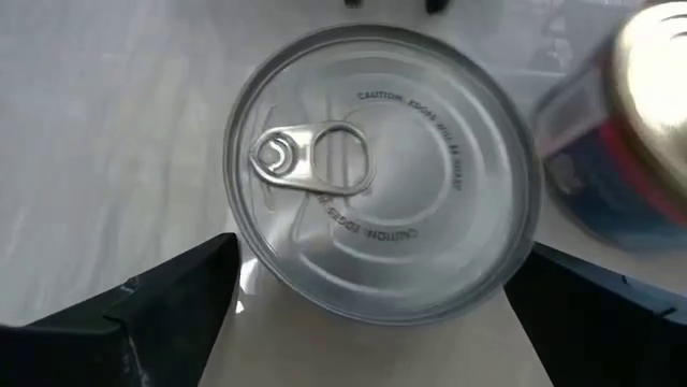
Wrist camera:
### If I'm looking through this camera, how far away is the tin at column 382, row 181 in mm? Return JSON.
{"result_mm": 90}

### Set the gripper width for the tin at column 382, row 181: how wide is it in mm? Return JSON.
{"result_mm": 80}

